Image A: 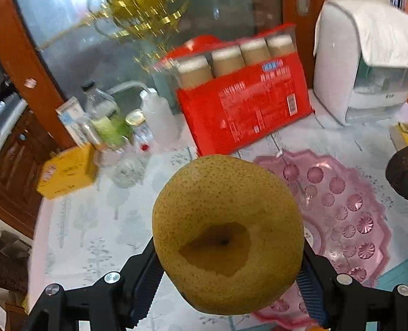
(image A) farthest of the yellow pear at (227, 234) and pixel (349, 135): pixel (349, 135)
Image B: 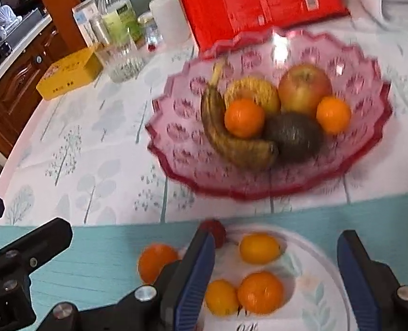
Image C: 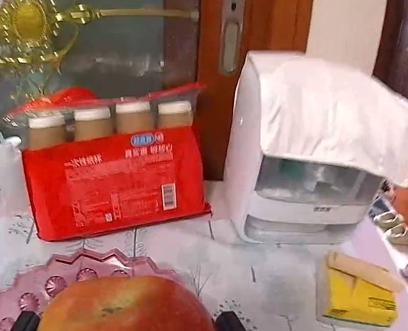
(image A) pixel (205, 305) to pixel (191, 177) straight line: 2 in
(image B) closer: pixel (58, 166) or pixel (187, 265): pixel (187, 265)
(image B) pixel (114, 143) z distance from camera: 18 in
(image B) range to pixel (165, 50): 23 in
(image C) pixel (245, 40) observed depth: 21 in
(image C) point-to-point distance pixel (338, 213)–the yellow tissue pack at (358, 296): 5 in
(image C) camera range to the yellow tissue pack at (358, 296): 15 in
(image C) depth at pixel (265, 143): 15 in
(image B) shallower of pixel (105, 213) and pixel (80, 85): pixel (105, 213)
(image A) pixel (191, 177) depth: 3 in
